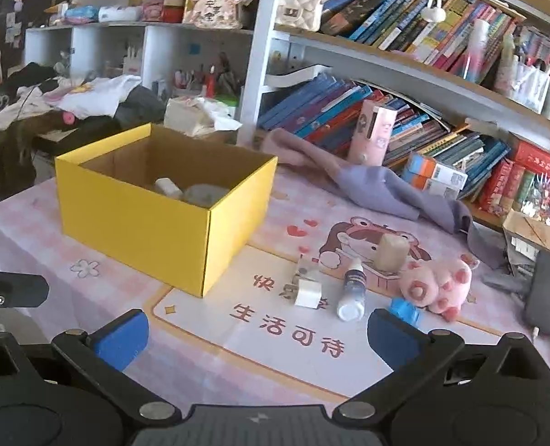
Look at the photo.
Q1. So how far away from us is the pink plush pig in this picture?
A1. about 426 mm

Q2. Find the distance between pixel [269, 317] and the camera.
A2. about 385 mm

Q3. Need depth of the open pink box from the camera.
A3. There isn't an open pink box in this view.

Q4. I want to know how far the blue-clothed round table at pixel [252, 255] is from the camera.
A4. I don't see any blue-clothed round table in this image.

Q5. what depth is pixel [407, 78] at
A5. about 844 mm

